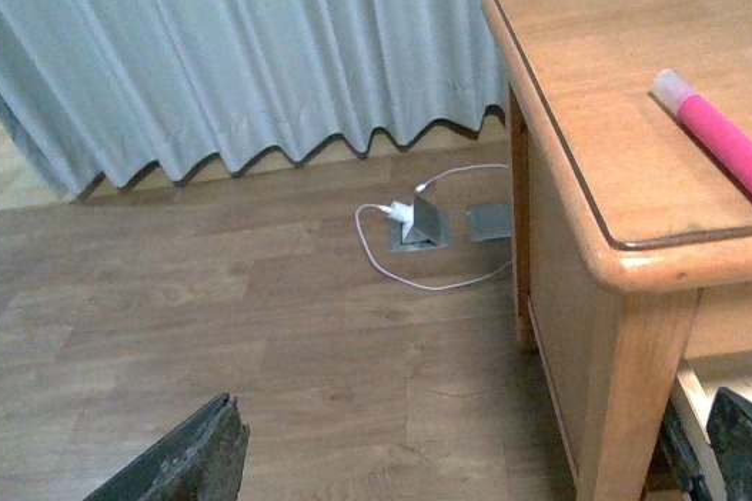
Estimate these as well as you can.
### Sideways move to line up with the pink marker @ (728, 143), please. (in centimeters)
Right: 14.3 cm.

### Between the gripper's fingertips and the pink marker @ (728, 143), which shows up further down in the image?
The gripper's fingertips.

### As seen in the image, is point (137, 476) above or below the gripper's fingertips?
Below.

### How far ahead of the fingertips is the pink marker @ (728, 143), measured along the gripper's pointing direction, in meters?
0.198 m.

